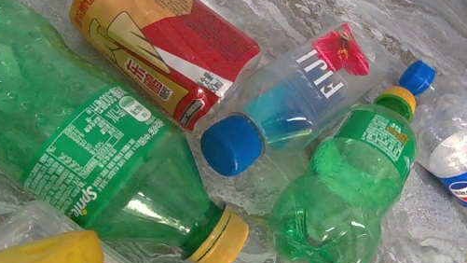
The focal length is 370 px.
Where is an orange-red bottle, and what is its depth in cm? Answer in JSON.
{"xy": [171, 42], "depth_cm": 18.5}
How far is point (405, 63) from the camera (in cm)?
38.6
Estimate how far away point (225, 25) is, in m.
0.202
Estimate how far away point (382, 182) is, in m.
0.211
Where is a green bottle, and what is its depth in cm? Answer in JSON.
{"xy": [325, 218], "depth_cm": 18.5}
